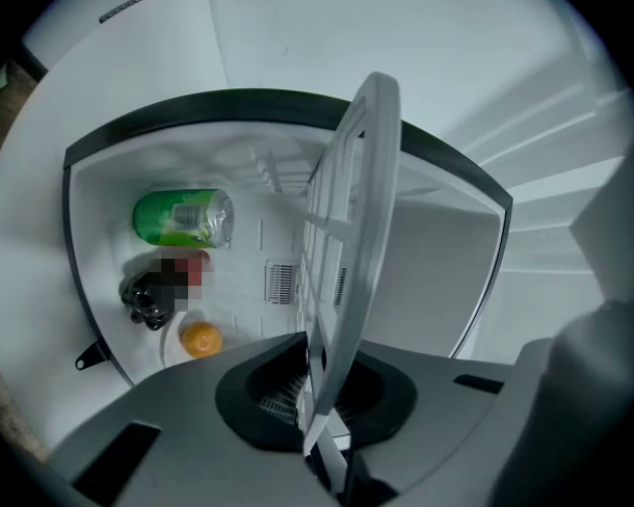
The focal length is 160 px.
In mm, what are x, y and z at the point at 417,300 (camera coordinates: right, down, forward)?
(161, 76, 223)

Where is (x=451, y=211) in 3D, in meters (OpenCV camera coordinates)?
(0.166, -0.052, 0.157)

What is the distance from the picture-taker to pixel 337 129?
2.75 inches

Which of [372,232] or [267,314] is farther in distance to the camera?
[267,314]

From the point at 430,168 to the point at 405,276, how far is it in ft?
0.70

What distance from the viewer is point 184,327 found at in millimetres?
201

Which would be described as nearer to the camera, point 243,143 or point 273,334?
point 243,143

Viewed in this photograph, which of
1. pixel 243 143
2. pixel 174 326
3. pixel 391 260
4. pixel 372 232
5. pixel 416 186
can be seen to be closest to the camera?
pixel 372 232

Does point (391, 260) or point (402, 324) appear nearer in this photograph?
point (402, 324)

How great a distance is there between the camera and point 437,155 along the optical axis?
0.253ft

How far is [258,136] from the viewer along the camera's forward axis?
67 millimetres

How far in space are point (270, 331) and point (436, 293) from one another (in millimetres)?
332

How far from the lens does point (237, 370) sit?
5.6 cm

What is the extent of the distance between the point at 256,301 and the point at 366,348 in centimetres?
28.1

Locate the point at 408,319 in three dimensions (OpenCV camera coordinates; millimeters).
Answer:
(157, 112, 235)

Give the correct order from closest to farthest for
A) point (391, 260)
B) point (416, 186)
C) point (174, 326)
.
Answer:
point (416, 186)
point (174, 326)
point (391, 260)

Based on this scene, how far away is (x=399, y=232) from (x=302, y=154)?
0.24 m

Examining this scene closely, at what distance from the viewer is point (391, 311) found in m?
0.28

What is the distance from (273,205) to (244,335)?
0.30 metres

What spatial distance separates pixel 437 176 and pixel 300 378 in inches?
6.61

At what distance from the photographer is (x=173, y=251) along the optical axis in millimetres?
163

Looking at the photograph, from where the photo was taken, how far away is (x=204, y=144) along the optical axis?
2.70 inches

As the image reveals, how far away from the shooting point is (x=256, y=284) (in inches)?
11.69
